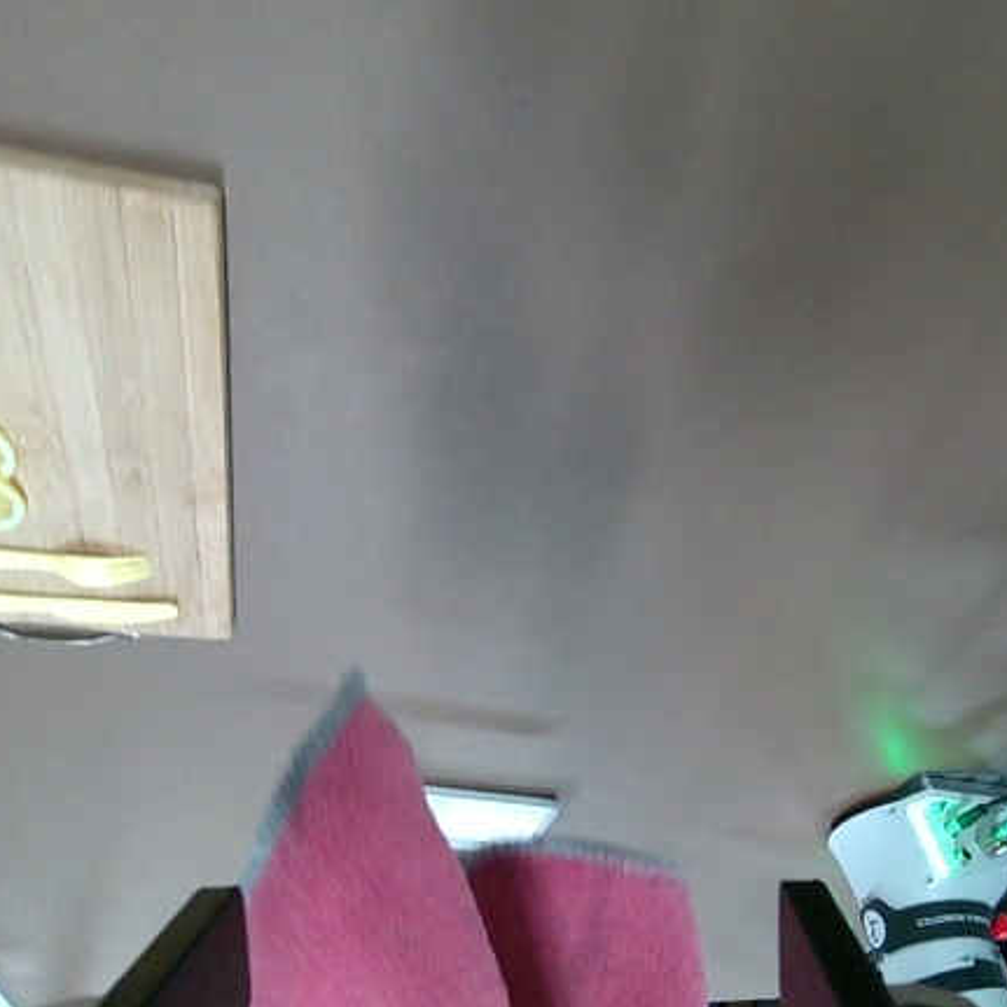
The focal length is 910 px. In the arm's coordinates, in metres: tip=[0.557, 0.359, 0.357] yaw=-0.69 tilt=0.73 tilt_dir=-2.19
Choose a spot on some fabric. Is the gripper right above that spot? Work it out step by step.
Fabric: pixel (587, 921)
Where the gripper would land: (486, 100)
Error right in the image ~ 0.015 m
Error up in the image ~ -0.055 m
Image right, in the arm's axes = (cos(yaw), sin(yaw)) = (cos(-0.69), sin(-0.69)) = (0.771, -0.637)
Image up, in the arm's axes = (-sin(yaw), cos(yaw)) = (0.637, 0.771)
Move = error right * image right + error up * image up = 0.015 * (0.771, -0.637) + (-0.055) * (0.637, 0.771) = (-0.023, -0.052) m
Target = tip + move = (0.557, 0.359) + (-0.023, -0.052) = (0.534, 0.307) m
Distance to move = sqrt((-0.023)**2 + (-0.052)**2) = 0.057 m
Lined up (within 0.02 m)? 0.057 >= 0.02, so no
